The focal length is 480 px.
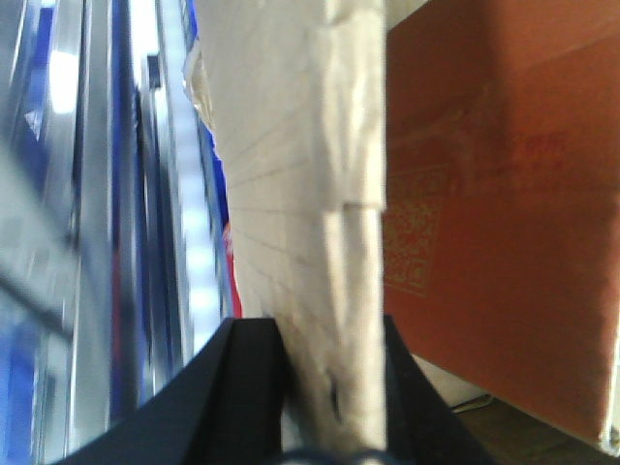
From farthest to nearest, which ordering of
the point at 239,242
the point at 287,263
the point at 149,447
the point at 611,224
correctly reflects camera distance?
the point at 239,242, the point at 611,224, the point at 287,263, the point at 149,447

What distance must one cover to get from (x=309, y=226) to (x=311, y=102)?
21mm

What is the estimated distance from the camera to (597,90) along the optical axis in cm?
14.2

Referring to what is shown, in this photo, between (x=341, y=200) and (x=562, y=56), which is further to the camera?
(x=562, y=56)

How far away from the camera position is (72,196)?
0.372 meters

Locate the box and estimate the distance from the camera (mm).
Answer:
[522, 291], 165 mm

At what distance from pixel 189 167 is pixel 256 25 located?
31.7cm

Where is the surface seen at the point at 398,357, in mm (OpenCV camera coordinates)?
(18, 26, 86)

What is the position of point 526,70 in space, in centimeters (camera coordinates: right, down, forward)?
(8.0, -4.9, 17.0)

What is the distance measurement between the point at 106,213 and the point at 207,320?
4.45 inches

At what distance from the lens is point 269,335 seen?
0.096 m

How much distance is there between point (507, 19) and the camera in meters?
0.177

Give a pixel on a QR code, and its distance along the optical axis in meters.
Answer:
(411, 232), 0.251 meters

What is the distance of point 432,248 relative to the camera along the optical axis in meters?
0.228

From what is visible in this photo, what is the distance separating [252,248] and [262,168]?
3.9 cm

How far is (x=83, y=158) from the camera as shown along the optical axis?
39.1 cm

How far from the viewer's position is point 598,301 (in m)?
0.139

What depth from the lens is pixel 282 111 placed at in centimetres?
9.0

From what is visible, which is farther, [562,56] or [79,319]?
[79,319]
